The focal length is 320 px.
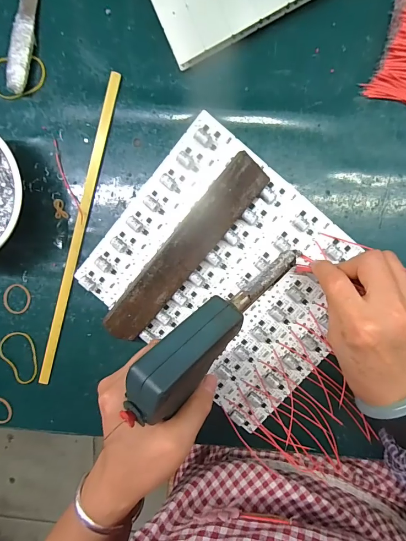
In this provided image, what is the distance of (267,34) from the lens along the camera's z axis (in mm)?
305

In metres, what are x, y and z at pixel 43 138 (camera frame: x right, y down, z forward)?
(-0.156, -0.127, 0.336)

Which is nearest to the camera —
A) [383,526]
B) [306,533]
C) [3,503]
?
[306,533]

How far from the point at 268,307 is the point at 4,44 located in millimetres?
363

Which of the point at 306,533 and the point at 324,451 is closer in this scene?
the point at 306,533

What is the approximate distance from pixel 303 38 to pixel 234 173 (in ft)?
0.45

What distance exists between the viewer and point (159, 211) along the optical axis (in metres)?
0.32

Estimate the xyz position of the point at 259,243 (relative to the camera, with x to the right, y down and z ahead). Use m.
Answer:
(0.054, -0.024, 0.303)

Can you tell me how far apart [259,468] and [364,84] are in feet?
1.20

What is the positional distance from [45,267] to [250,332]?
0.725 feet

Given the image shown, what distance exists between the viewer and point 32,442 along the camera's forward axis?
122.3 centimetres

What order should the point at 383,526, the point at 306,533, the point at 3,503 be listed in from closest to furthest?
the point at 306,533, the point at 383,526, the point at 3,503

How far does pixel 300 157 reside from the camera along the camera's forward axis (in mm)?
300

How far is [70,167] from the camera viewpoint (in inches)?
13.15

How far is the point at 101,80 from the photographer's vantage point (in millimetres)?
329

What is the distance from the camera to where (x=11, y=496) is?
1.21 metres

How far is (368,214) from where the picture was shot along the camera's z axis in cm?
29.0

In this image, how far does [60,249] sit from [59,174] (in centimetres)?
7.4

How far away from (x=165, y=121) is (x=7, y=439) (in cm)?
133.8

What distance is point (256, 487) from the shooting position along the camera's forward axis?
281 millimetres

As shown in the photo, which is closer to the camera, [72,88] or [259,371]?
[259,371]

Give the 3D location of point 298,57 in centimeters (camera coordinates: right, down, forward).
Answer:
(8.6, -18.8, 30.1)

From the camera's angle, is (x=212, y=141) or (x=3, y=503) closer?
(x=212, y=141)
